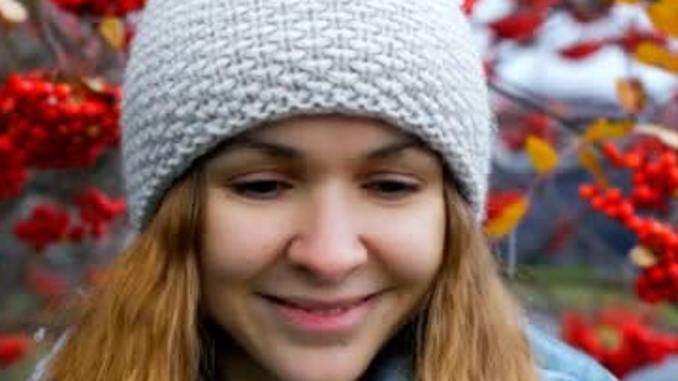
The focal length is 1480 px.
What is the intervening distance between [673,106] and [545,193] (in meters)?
0.56

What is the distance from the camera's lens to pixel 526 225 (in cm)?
442

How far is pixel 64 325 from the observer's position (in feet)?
6.56

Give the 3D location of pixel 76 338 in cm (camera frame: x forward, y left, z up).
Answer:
(189, 34, -19)

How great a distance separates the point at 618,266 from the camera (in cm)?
338

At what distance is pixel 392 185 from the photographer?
1688 millimetres

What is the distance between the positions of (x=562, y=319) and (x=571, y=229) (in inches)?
16.5

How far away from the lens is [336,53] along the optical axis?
1.64m

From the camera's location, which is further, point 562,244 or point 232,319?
point 562,244

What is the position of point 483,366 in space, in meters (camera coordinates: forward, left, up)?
(1.81, -0.18, -0.21)

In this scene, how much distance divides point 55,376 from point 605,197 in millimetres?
1011

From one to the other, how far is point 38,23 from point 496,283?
35.6 inches

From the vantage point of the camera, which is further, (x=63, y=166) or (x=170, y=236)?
(x=63, y=166)

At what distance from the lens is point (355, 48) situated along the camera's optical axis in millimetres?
1653

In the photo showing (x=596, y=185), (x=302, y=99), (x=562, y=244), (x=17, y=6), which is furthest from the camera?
(x=562, y=244)

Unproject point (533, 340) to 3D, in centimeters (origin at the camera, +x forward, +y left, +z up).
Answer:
(203, -27, -20)

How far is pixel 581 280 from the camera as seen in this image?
365 cm

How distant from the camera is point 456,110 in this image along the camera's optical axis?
5.62 feet

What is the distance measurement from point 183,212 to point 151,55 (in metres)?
0.19

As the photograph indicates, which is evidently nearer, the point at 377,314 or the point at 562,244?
the point at 377,314

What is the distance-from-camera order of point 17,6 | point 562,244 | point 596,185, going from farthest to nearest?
point 562,244 → point 596,185 → point 17,6

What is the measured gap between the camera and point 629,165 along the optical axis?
2.43 meters

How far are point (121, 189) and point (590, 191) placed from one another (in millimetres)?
1374
